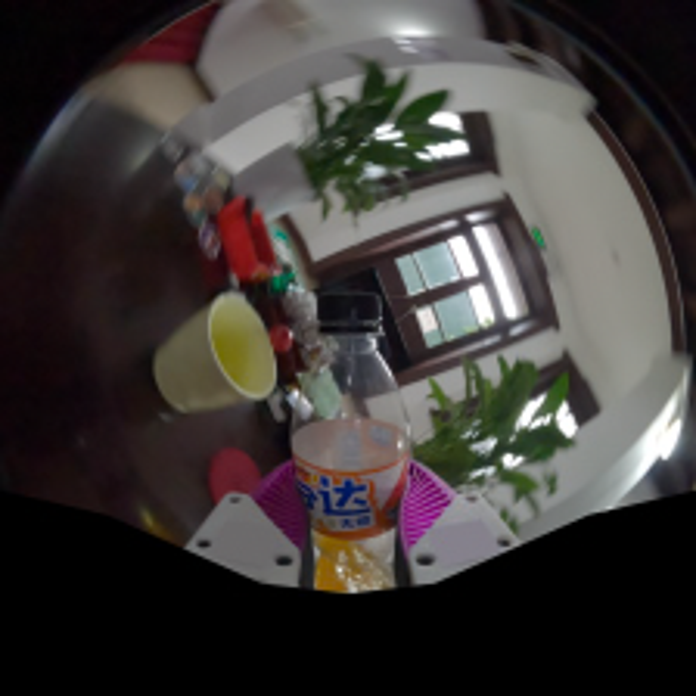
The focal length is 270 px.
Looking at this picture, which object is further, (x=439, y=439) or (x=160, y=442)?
(x=439, y=439)

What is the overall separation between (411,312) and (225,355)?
3496 millimetres

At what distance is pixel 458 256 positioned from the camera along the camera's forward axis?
3366 mm

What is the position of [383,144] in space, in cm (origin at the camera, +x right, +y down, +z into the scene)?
(6.9, -40.9, 43.2)

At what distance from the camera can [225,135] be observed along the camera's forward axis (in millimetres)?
841

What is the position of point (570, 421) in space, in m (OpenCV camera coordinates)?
(2.834, 0.958, 2.491)

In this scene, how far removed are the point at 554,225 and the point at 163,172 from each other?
3.785 meters

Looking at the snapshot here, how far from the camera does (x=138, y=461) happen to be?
15.2cm

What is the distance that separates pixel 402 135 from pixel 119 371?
0.605 meters

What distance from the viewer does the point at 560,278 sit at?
2.729 m

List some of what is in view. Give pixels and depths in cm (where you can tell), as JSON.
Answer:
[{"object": "bottle", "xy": [352, 467], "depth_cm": 9.3}, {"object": "label", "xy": [349, 498], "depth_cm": 9.4}, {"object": "window", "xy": [461, 274]}, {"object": "yellow cup", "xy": [219, 349]}]

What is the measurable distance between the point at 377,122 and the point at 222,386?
1.859ft

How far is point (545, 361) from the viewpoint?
9.642ft

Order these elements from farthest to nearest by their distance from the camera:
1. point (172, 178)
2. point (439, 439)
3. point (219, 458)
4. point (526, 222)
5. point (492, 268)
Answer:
1. point (492, 268)
2. point (526, 222)
3. point (439, 439)
4. point (172, 178)
5. point (219, 458)

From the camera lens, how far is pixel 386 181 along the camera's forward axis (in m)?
2.987

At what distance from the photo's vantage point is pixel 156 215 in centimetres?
24.9

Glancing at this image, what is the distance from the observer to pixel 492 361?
3160 millimetres

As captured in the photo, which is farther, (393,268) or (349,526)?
(393,268)
